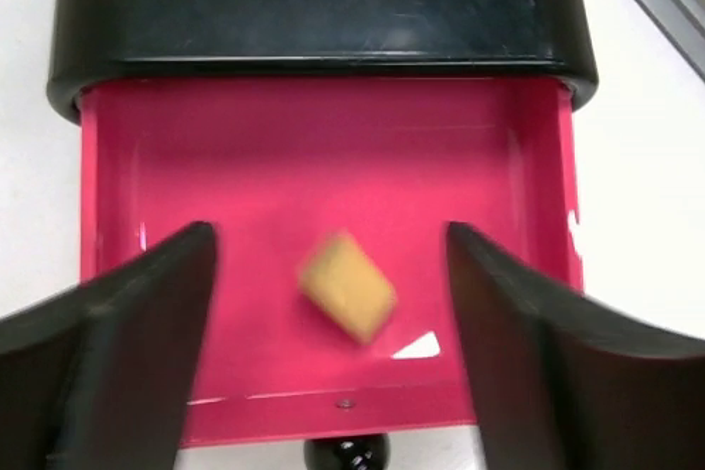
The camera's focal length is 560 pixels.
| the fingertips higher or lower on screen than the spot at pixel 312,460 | higher |
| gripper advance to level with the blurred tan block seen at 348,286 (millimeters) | 15 |
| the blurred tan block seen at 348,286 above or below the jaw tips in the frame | below |
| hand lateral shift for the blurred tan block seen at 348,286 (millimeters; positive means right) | +5 |
